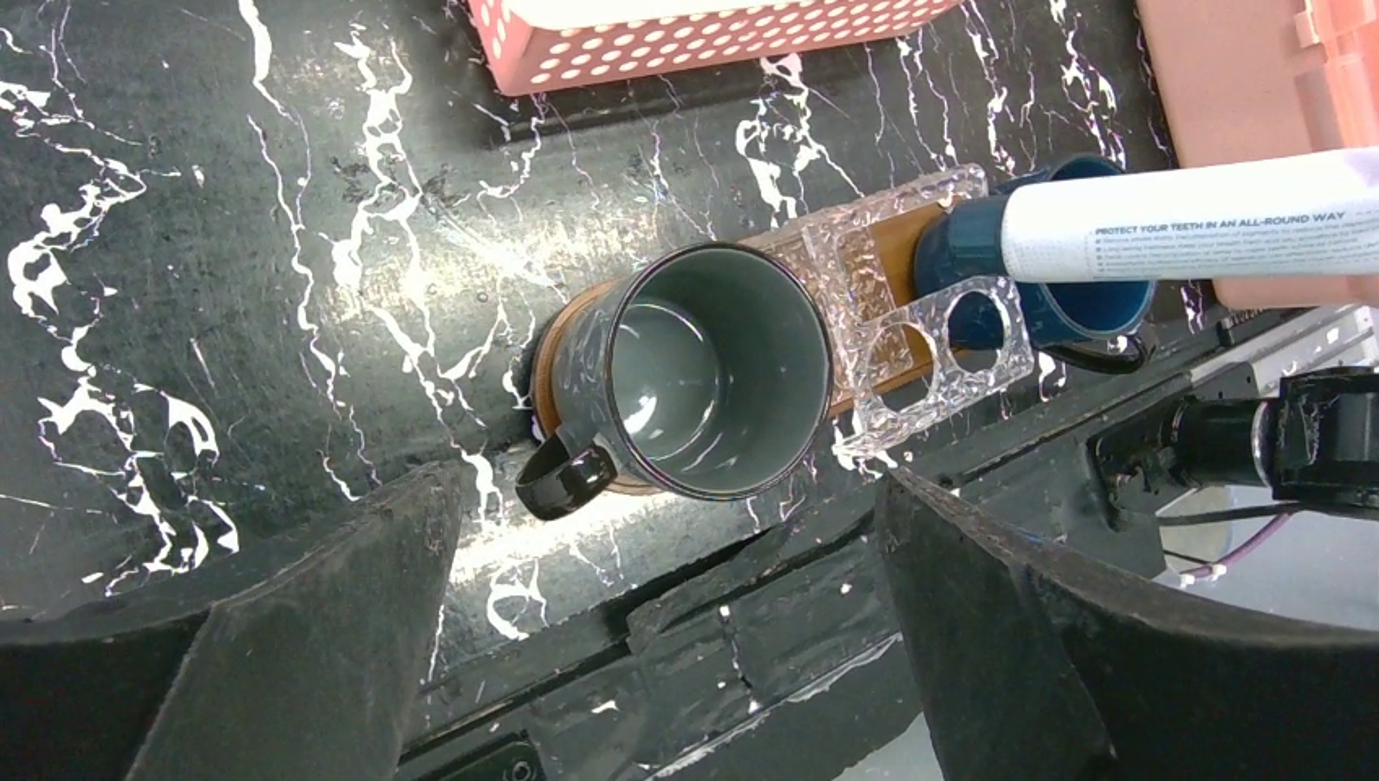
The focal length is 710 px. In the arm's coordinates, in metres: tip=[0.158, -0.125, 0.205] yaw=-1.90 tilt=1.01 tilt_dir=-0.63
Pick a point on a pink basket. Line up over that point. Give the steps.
Pink basket: at (561, 44)
Going straight down, the gripper lands at: (536, 464)
Offset right in the image ≈ 0.011 m
Offset up in the image ≈ 0.166 m
Image right, in the arm's axes = (cos(yaw), sin(yaw)) = (cos(-1.90), sin(-1.90)) = (-0.323, -0.946)
Image up, in the arm's axes = (-sin(yaw), cos(yaw)) = (0.946, -0.323)
Move = offset right * image right + offset up * image up = 0.011 * (-0.323, -0.946) + 0.166 * (0.946, -0.323) = (0.153, -0.064) m
Target = tip + move = (0.158, -0.125) + (0.153, -0.064) = (0.311, -0.189) m
Length of the move = sqrt(0.153^2 + (-0.064)^2) = 0.166 m
Lined up before moving (within 0.02 m)? 0.166 >= 0.02, so no
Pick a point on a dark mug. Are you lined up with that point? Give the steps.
Dark mug: at (691, 375)
Going straight down, the gripper lands at: (536, 464)
Offset right in the image ≈ 0.084 m
Offset up in the image ≈ 0.040 m
Image right, in the arm's axes = (cos(yaw), sin(yaw)) = (cos(-1.90), sin(-1.90)) = (-0.323, -0.946)
Image up, in the arm's axes = (-sin(yaw), cos(yaw)) = (0.946, -0.323)
Move = offset right * image right + offset up * image up = 0.084 * (-0.323, -0.946) + 0.040 * (0.946, -0.323) = (0.011, -0.092) m
Target = tip + move = (0.158, -0.125) + (0.011, -0.092) = (0.169, -0.217) m
Length of the move = sqrt(0.011^2 + (-0.092)^2) = 0.093 m
Lined up (within 0.02 m)? 0.093 >= 0.02, so no
